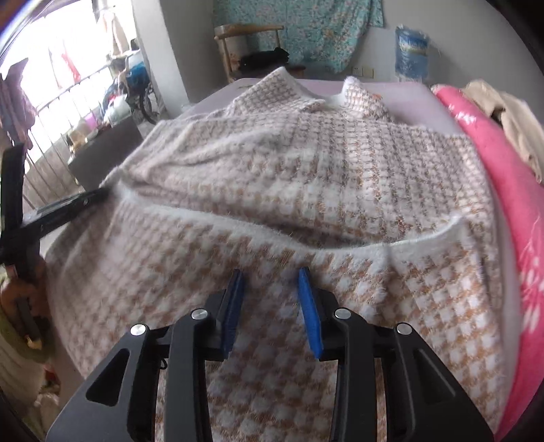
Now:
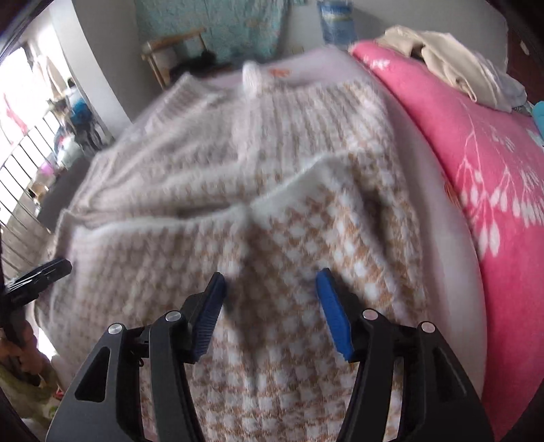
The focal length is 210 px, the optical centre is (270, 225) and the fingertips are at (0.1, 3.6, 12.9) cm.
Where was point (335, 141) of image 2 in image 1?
[449, 199]
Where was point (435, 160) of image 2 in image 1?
[510, 237]
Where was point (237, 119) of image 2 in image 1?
[349, 137]
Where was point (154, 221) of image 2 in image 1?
[263, 232]
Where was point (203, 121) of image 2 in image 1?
[311, 126]
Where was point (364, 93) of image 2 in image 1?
[467, 152]
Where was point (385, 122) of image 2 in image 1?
[488, 193]
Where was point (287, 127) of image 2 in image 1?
[409, 168]
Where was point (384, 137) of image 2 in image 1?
[490, 210]
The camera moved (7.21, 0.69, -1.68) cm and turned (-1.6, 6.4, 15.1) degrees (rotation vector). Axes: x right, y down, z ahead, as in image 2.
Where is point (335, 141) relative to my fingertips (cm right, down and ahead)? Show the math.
Match in image 1: (449, 199)
Lens distortion: too large to triangulate
Depth ~ 15.7 cm
Right of the camera ~ 5.4 cm
Down from the camera ~ -6.9 cm
From the fingertips = (right, down, depth) - fingertips = (5.4, -6.9, 15.7) - (0.1, 3.6, 12.9) = (5.3, -10.5, 2.8) cm
Between the fingers? no
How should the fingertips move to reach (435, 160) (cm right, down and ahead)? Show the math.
Match in image 1: (510, 237)
Lens distortion: too large to triangulate
Depth ~ 14.1 cm
Right of the camera ~ 15.2 cm
Down from the camera ~ -5.9 cm
From the fingertips = (right, down, depth) - fingertips = (15.2, -5.9, 14.1) - (0.1, 3.6, 12.9) = (15.1, -9.5, 1.2) cm
Between the fingers? no
